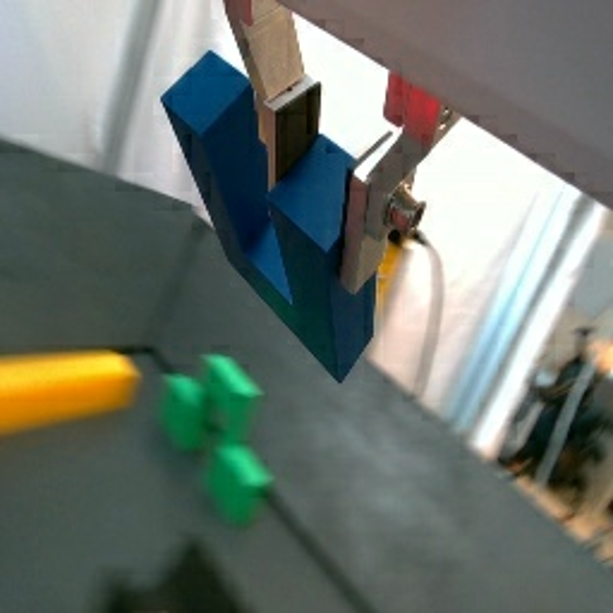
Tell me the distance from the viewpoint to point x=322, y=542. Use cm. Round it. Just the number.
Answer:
44
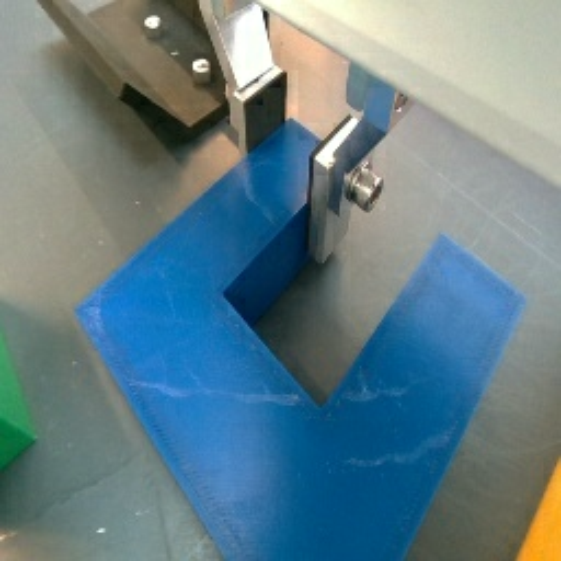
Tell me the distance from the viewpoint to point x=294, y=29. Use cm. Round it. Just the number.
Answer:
23
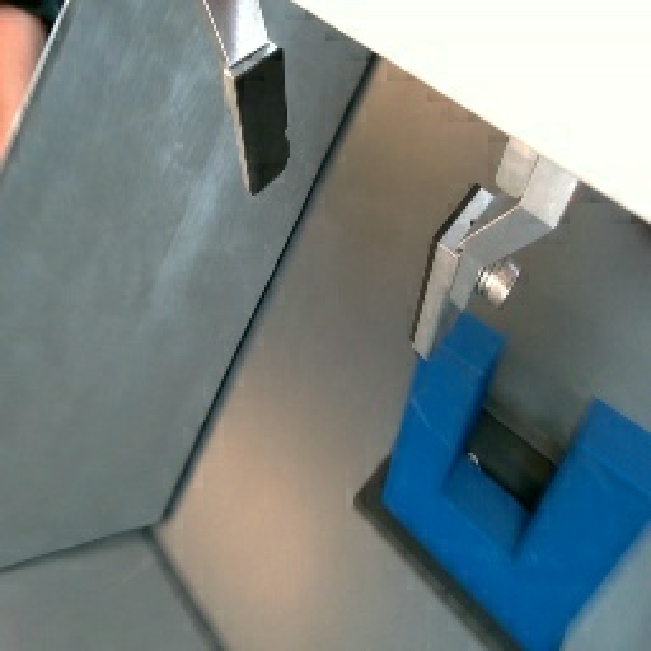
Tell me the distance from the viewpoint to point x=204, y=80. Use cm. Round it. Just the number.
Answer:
31
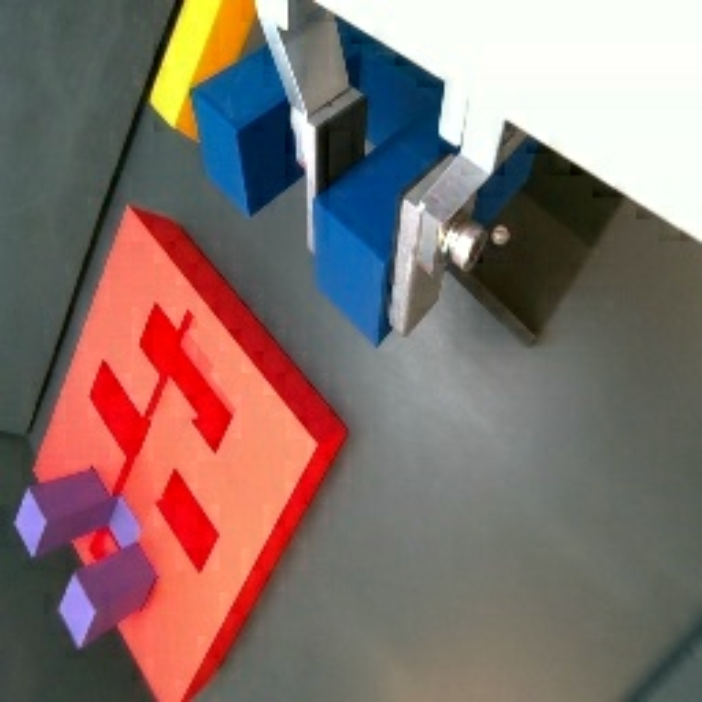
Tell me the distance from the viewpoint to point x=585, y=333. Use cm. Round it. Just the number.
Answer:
27
